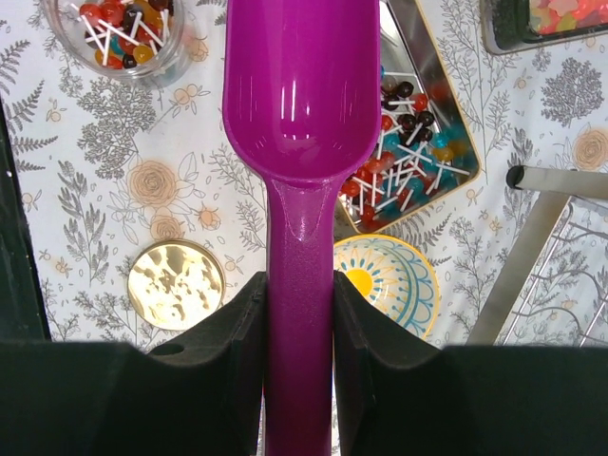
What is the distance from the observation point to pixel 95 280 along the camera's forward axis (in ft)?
1.090

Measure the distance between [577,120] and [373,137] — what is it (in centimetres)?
32.4

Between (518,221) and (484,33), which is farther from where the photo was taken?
(518,221)

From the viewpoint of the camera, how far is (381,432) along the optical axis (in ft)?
0.200

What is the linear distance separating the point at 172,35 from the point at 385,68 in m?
0.172

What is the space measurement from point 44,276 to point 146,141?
153mm

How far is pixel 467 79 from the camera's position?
0.329 meters

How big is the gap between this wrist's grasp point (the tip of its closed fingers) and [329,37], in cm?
10.0

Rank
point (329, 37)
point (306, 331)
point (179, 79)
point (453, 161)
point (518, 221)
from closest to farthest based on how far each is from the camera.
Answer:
point (306, 331)
point (329, 37)
point (179, 79)
point (453, 161)
point (518, 221)

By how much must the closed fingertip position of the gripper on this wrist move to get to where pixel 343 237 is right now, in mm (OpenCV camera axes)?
(36, -15, 188)

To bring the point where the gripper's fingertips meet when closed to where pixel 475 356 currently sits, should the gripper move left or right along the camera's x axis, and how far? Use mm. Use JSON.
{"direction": "right", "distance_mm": 17}

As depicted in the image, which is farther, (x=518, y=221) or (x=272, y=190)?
(x=518, y=221)

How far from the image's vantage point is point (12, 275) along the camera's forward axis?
0.323 metres

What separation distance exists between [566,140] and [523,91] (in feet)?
0.216

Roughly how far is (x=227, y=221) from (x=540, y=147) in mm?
301

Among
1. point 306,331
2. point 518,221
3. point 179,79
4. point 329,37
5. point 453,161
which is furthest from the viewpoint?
point 518,221

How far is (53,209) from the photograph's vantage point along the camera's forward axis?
1.032 ft

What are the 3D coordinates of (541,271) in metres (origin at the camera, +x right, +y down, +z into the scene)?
(0.244, 0.040, 0.380)

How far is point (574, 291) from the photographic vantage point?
1.281 ft

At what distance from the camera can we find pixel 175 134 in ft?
1.024

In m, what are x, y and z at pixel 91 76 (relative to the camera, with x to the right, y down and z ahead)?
(-0.170, -0.125, 0.295)

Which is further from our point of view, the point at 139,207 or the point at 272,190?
the point at 139,207

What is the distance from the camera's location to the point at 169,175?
1.047 feet

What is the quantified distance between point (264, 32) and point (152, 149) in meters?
0.198

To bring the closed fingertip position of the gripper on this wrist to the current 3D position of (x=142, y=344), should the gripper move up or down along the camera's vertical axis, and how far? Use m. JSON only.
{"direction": "down", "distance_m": 0.087}

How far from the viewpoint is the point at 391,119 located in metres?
0.317

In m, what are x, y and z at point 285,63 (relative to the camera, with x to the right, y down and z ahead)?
(-0.008, -0.071, 0.155)
